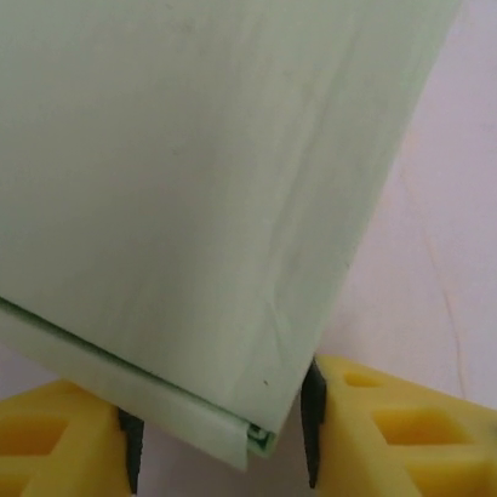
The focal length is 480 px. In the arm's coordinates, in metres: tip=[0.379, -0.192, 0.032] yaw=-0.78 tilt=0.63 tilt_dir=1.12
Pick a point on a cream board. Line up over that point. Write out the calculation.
Cream board: at (125, 124)
Where the gripper would land: (224, 382)
Gap right in the image ≈ -0.009 m
Gap up in the image ≈ 0.045 m
Image right, in the arm's axes = (cos(yaw), sin(yaw)) = (cos(-0.78), sin(-0.78)) = (0.711, -0.703)
Image up, in the arm's axes = (-sin(yaw), cos(yaw)) = (0.703, 0.711)
Move = gap right * image right + gap up * image up = -0.009 * (0.711, -0.703) + 0.045 * (0.703, 0.711) = (0.025, 0.038) m
Goal = tip + move = (0.379, -0.192) + (0.025, 0.038) = (0.404, -0.154) m
Length of the move = sqrt(0.025^2 + 0.038^2) = 0.045 m
Already lined up (within 0.02 m)? 0.045 >= 0.02, so no
